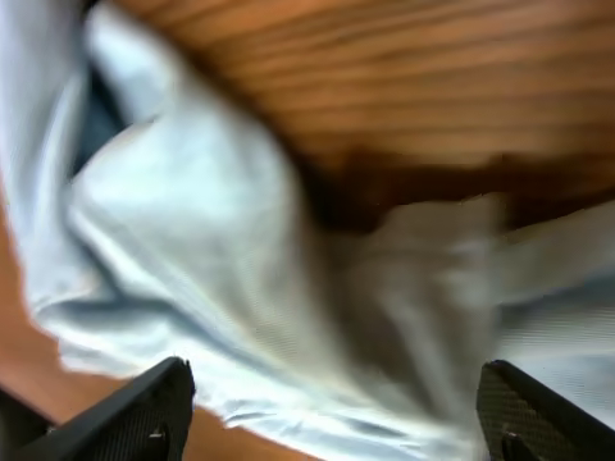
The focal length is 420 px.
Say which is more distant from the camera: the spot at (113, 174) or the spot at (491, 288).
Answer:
spot at (113, 174)
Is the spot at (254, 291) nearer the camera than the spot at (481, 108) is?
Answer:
No
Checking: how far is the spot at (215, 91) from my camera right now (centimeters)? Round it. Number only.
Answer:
14
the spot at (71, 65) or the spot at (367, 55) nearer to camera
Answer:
spot at (367, 55)
